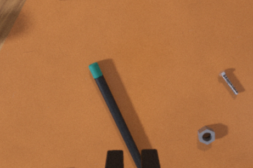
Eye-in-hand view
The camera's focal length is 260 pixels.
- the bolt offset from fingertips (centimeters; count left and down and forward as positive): [-9.9, -1.2, +11.6]
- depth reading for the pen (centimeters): 27.2
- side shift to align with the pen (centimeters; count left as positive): +1.5
